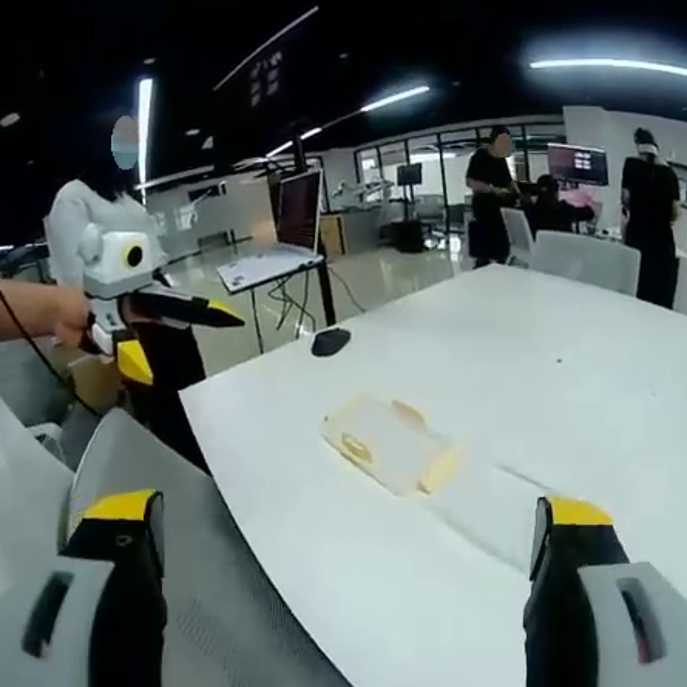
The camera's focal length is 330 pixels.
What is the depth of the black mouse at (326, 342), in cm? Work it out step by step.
True size ~ 9.8 cm
Edges: (311, 349), (351, 333)
Size in pixels = sqrt((351 - 311)**2 + (349 - 333)**2) = 43 px
Depth = focal length * true size / size in pixels = 330 * 9.8 / 43 = 75.2 cm
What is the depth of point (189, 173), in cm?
471.7
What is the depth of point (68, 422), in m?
0.885
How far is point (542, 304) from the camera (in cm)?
77.0
